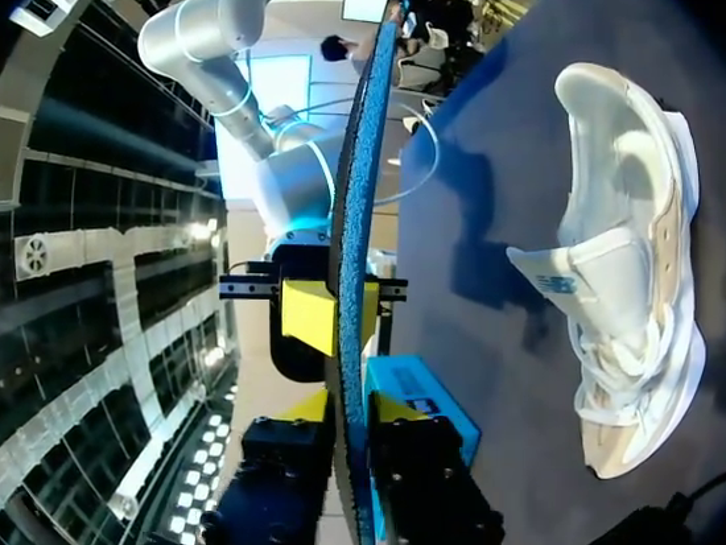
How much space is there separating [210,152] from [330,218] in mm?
6531

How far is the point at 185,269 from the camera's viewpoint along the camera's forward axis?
512.2 cm

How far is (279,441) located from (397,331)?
90.3 cm

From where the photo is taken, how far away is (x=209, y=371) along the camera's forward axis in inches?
231.18

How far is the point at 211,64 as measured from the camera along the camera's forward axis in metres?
0.31

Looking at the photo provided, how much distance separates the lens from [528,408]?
0.897 ft

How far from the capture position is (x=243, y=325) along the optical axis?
2485 mm

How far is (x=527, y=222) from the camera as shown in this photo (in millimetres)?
314

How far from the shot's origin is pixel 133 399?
132.03 inches

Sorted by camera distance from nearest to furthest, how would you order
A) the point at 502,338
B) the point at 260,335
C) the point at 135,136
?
the point at 502,338, the point at 260,335, the point at 135,136

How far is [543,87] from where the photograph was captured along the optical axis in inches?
9.40

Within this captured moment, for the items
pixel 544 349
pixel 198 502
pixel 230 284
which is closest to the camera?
pixel 230 284

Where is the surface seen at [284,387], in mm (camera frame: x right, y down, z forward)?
(-748, 1098, 2443)

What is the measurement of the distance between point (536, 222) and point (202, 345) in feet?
22.95

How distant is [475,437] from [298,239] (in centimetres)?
39.7

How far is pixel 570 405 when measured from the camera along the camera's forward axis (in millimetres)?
206

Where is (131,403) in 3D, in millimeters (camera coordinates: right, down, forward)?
(-4114, 2286, 3268)

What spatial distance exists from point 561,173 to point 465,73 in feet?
6.51

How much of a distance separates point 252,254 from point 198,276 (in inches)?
170.47

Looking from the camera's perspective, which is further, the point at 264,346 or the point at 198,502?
the point at 198,502

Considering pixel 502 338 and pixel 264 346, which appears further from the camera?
pixel 264 346

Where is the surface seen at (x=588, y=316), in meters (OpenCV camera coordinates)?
(0.104, 0.018, 0.096)

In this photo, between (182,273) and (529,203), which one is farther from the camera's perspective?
(182,273)
